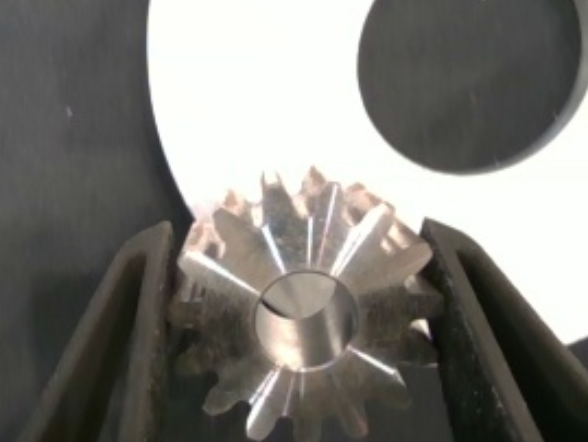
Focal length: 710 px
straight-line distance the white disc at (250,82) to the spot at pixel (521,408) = 9.1 cm
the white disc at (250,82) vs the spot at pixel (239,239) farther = the white disc at (250,82)
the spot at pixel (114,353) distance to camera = 9.5 cm
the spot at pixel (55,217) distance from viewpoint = 16.1 cm
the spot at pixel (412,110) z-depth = 15.9 cm
